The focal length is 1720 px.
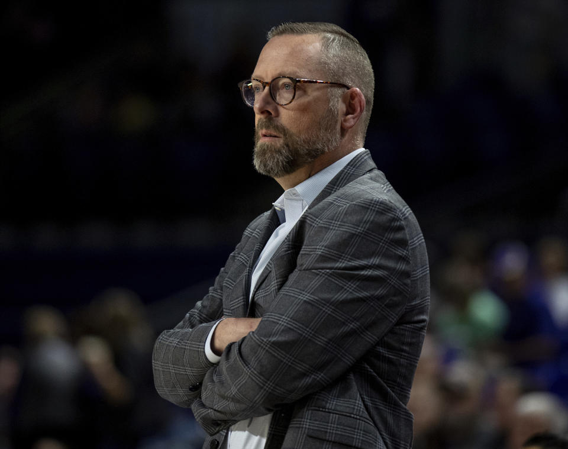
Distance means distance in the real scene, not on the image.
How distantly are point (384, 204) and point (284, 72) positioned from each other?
0.46 meters

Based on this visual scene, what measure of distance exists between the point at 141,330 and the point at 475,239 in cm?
286

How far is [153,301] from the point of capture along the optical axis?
15055 mm

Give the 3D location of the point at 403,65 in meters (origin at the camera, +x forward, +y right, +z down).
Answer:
(17.94, 1.24, -1.65)

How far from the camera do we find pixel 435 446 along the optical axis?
7980 mm

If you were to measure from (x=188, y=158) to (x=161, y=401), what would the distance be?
5.29 meters

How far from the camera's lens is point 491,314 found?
11.7 metres

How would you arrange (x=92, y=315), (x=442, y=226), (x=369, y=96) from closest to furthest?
(x=369, y=96) < (x=92, y=315) < (x=442, y=226)

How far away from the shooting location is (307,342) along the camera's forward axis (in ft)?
10.6

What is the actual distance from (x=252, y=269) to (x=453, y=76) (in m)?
14.6

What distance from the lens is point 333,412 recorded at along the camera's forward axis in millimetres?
3266

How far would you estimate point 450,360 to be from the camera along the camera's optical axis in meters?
10.1

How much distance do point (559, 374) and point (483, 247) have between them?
279 cm

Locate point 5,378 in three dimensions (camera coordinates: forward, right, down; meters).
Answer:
(12.45, -2.02, 1.12)

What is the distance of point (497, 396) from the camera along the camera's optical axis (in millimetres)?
8703

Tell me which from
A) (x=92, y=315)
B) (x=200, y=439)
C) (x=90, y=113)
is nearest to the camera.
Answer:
(x=200, y=439)

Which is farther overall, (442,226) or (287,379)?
(442,226)

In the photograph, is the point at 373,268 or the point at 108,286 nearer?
the point at 373,268

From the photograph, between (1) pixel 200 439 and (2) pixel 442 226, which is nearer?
(1) pixel 200 439

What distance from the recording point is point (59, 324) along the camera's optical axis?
11.2 metres

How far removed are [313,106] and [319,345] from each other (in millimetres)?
665

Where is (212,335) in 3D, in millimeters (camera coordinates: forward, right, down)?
(3602, -149, 233)

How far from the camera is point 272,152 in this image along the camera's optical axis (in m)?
3.75
